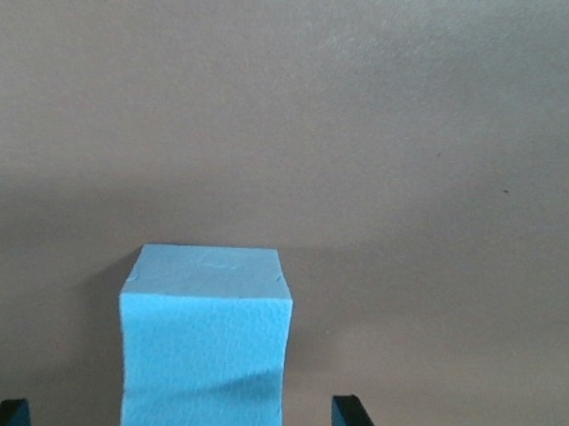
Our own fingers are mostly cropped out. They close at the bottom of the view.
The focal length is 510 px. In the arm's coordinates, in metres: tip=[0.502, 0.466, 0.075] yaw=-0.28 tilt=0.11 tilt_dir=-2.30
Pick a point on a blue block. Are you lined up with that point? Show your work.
Blue block: at (205, 310)
Where the gripper would land: (183, 398)
Offset right in the image ≈ 0.008 m
Offset up in the image ≈ 0.031 m
Image right, in the arm's axes = (cos(yaw), sin(yaw)) = (cos(-0.28), sin(-0.28)) = (0.961, -0.276)
Image up, in the arm's axes = (-sin(yaw), cos(yaw)) = (0.276, 0.961)
Move = offset right × image right + offset up × image up = 0.008 × (0.961, -0.276) + 0.031 × (0.276, 0.961) = (0.016, 0.028) m
Goal = tip + move = (0.502, 0.466) + (0.016, 0.028) = (0.518, 0.494) m
Length of the move = √(0.016² + 0.028²) = 0.032 m
Lined up (within 0.02 m)? 0.032 ≥ 0.02, so no
